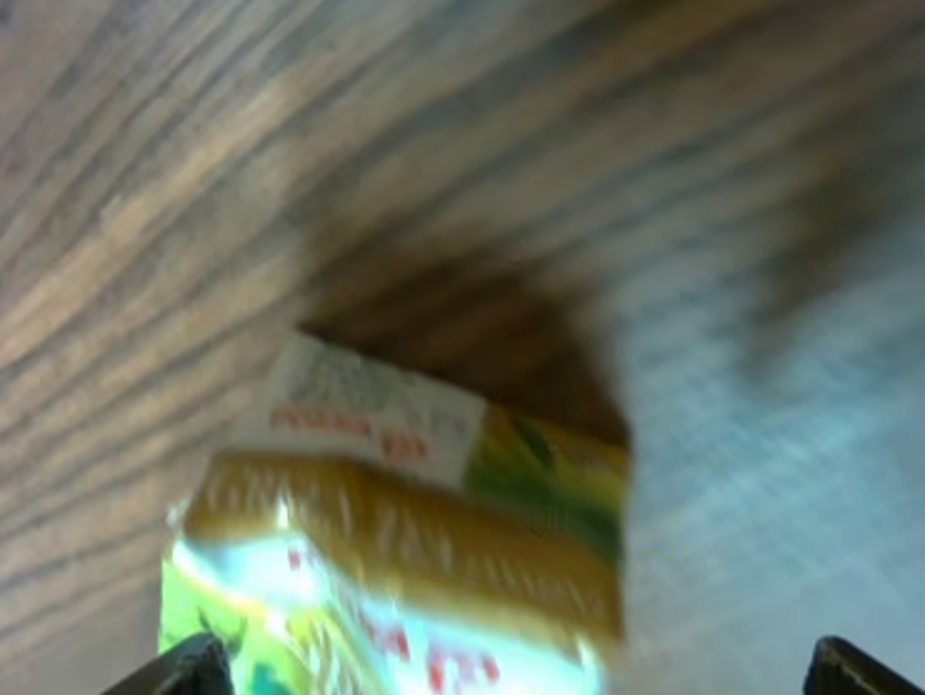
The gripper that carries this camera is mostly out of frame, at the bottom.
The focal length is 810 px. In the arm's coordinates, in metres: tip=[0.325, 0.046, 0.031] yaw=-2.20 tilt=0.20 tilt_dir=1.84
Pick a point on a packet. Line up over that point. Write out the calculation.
Packet: at (396, 558)
Spot straight below the gripper: (510, 678)
Error right in the image ≈ -0.014 m
Error up in the image ≈ 0.012 m
Image right, in the arm's axes = (cos(yaw), sin(yaw)) = (cos(-2.20), sin(-2.20)) = (-0.589, -0.808)
Image up, in the arm's axes = (-sin(yaw), cos(yaw)) = (0.808, -0.589)
Move = error right × image right + error up × image up = -0.014 × (-0.589, -0.808) + 0.012 × (0.808, -0.589) = (0.018, 0.004) m
Goal = tip + move = (0.325, 0.046) + (0.018, 0.004) = (0.343, 0.050) m
Length of the move = √(0.018² + 0.004²) = 0.018 m
Lined up to begin with (within 0.02 m)? 0.018 < 0.02, so yes
